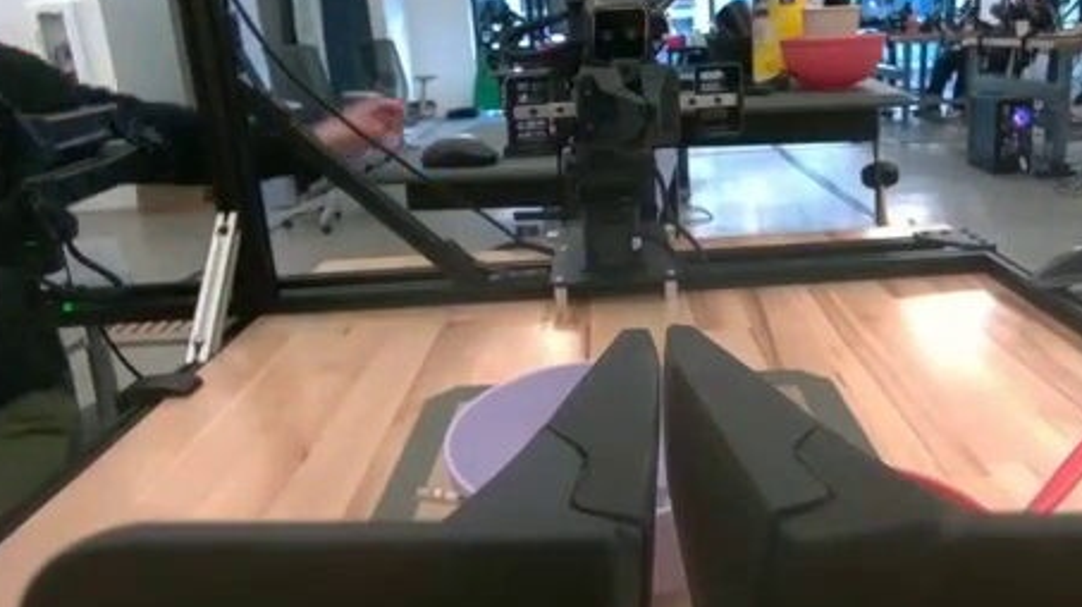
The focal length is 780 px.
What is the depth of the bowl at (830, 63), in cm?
106.5
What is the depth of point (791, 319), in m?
0.676
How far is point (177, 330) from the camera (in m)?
0.747
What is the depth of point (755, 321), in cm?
67.6
